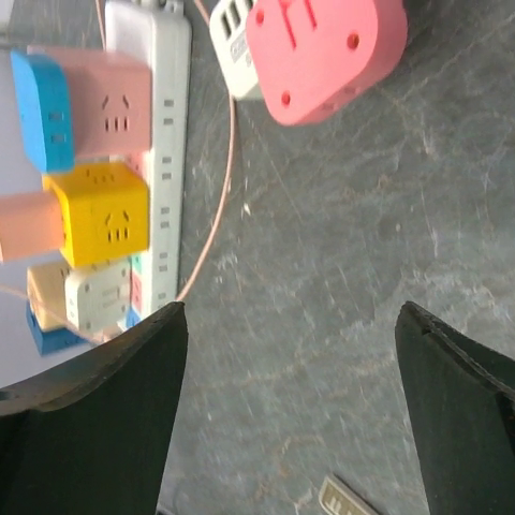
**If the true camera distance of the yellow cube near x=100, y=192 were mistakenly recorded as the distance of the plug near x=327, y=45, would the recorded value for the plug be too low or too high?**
too high

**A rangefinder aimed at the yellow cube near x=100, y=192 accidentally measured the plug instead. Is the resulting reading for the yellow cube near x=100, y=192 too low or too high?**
too low

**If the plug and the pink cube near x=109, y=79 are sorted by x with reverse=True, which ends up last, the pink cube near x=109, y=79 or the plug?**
the pink cube

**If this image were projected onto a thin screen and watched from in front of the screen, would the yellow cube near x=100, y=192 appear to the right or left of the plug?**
left

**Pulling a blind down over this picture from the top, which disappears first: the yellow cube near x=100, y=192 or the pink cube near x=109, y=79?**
the pink cube

